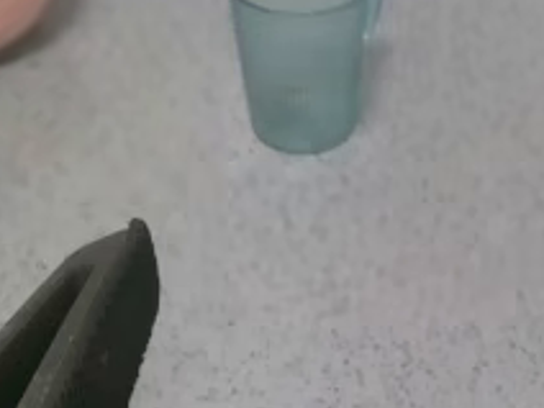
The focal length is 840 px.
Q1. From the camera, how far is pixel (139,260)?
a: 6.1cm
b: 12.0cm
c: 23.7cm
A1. b

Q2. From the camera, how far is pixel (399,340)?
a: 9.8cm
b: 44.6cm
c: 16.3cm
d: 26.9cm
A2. b

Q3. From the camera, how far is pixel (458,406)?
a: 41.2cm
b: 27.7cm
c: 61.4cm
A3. a

